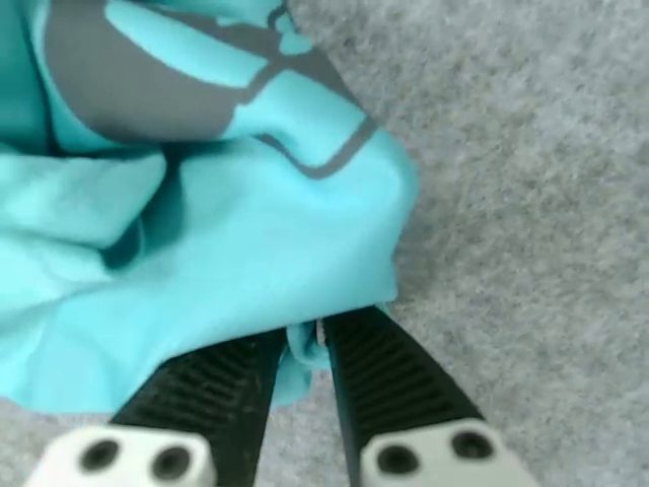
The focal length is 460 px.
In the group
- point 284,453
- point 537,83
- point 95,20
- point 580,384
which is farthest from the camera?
point 284,453

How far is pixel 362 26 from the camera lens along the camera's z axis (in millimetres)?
121

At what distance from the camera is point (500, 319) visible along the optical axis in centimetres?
15.8

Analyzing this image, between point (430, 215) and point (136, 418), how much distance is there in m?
0.098

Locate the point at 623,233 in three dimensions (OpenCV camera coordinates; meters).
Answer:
(0.093, -0.001, 0.141)

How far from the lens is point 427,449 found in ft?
0.247

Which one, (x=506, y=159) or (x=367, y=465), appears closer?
(x=367, y=465)

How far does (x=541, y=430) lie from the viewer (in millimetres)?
180

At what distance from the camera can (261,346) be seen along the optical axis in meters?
0.108

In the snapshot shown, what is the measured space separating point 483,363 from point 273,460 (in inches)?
3.83

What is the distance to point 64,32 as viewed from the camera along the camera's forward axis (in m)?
0.105

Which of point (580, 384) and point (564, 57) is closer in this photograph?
point (564, 57)

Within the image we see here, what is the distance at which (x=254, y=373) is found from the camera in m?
0.098

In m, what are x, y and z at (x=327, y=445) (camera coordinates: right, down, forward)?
(0.003, 0.086, 0.190)

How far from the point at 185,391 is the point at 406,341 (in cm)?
4.9

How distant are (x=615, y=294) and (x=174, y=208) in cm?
14.1

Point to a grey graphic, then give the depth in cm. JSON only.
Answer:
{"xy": [152, 81], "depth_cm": 10.4}

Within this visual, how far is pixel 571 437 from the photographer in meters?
0.180
